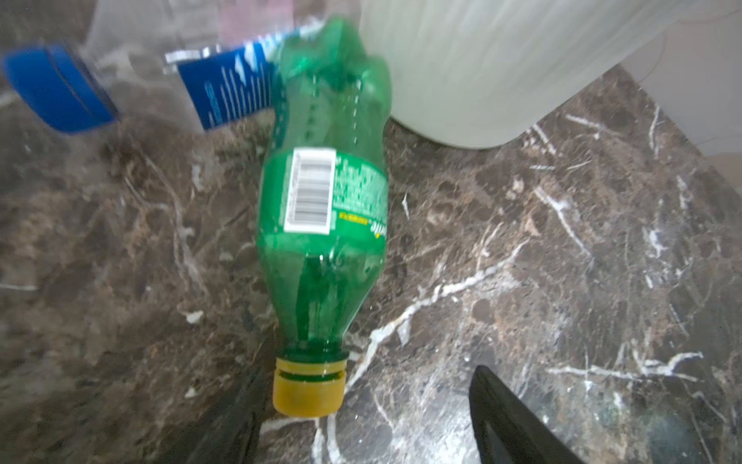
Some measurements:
the blue cap approach depth from the gripper tips - 2.3 inches
the green plastic bottle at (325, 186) height off gripper centerline, wrist view - up 2.3 inches
TCP correction for the blue label - left 2.6 inches; up 3.7 inches
wrist-cam end effector alignment to the blue cap - left 4.9 inches; up 3.1 inches
the green plastic bottle left or right of hand - left
